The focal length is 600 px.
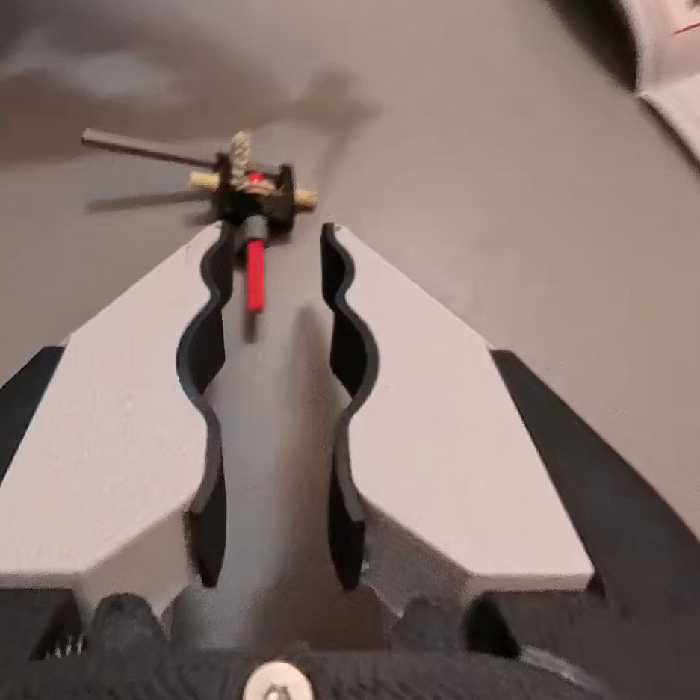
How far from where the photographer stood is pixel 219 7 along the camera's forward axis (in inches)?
8.18

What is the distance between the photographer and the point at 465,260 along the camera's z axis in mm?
186

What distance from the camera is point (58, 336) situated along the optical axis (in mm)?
168

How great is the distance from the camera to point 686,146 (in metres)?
0.205

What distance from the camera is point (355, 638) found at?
15.5 cm

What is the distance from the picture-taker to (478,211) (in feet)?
0.629

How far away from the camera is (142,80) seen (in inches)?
7.71

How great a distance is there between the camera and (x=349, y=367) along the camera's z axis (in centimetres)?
10.8

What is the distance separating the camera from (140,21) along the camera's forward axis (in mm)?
203
